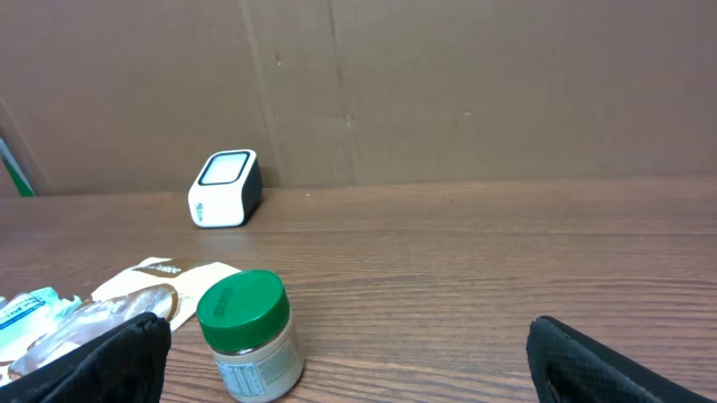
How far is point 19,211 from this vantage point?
772mm

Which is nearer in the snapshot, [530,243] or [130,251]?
[530,243]

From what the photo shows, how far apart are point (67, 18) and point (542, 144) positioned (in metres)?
0.855

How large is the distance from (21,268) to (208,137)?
0.348 meters

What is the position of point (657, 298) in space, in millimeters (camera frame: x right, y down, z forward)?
(277, 91, 330)

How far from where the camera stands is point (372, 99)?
58.9 cm

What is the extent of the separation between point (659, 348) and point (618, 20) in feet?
1.343

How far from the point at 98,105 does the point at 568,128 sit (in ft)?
2.834

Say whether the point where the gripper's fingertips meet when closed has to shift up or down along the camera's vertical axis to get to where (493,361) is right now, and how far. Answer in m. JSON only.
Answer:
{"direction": "down", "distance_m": 0.097}

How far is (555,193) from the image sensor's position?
1.760 ft

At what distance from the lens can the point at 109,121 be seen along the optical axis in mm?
739

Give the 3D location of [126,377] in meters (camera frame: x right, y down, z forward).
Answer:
(-0.050, 0.039, 0.079)

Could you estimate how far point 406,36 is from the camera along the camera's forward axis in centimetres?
53.5

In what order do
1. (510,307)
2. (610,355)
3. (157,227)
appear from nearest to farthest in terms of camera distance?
(610,355) < (510,307) < (157,227)

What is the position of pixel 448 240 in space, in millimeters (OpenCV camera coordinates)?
(119, 51, 462)

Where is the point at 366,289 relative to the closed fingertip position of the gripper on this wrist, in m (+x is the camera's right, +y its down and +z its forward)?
(0.013, 0.063, 0.301)

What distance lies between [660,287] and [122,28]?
33.61 inches

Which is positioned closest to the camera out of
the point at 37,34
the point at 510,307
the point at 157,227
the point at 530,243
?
the point at 510,307

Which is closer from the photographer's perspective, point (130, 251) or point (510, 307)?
point (510, 307)

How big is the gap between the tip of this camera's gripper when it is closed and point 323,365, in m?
0.245

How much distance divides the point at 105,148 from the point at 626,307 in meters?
0.924

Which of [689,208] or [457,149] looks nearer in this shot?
[689,208]

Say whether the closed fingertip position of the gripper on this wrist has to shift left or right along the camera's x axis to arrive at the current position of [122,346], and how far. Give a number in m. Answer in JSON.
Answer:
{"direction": "left", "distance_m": 0.050}

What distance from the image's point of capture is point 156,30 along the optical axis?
2.044 ft

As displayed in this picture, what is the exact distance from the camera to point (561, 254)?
405 millimetres

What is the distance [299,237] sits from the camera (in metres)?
0.513

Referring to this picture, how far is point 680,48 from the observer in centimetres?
46.7
